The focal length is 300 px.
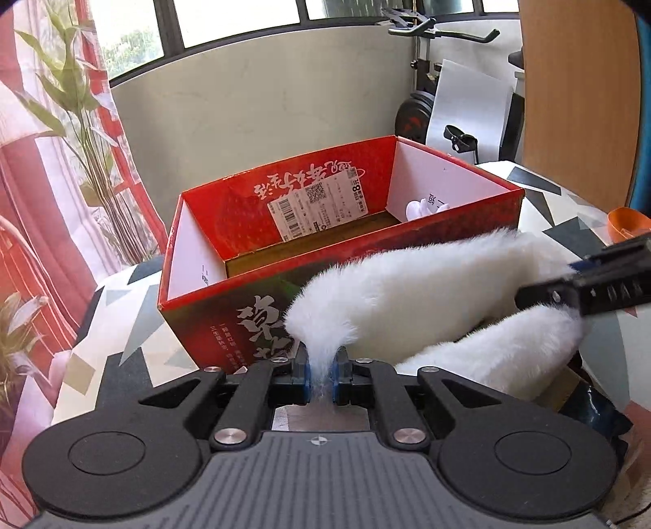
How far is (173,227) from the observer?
0.270m

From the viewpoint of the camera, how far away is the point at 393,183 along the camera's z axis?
0.425m

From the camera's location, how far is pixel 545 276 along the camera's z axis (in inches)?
6.85

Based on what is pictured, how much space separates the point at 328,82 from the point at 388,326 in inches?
66.60

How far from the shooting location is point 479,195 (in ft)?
0.902

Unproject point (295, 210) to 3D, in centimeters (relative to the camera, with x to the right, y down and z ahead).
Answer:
(-3.4, -8.9, 40.8)

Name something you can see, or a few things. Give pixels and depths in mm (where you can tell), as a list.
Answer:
- orange bowl [629,228]
- exercise bike [427,102]: 1248 mm
- open red cardboard box [204,301]: 182 mm

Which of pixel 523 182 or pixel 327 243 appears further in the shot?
pixel 523 182

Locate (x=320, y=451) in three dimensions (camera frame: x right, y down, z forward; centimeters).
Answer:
(0.0, 3.7, 5.6)

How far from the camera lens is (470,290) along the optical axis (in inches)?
6.73

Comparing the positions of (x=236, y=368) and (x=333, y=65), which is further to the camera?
(x=333, y=65)

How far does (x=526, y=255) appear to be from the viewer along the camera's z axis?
18.1cm

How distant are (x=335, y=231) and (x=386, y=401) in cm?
37.4

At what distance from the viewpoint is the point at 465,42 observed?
1080 mm

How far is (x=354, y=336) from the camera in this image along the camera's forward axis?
0.142 m

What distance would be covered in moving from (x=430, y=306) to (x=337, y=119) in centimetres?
168.9

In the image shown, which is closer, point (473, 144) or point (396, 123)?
point (473, 144)

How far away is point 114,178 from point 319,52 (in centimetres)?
132.3
